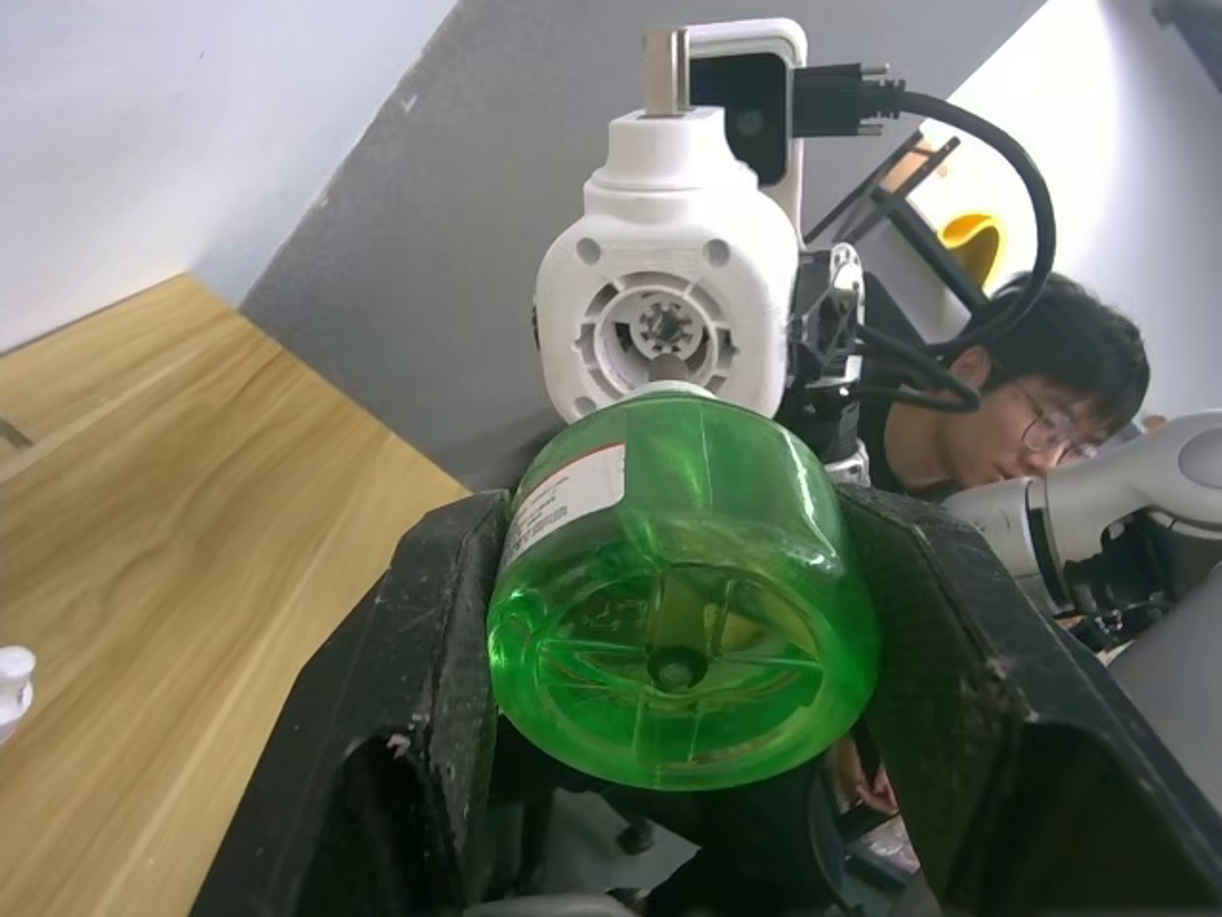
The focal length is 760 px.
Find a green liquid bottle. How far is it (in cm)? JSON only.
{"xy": [684, 635], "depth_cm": 8.0}
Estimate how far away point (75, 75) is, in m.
0.277
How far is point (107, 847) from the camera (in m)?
0.268
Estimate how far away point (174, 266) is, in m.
0.514
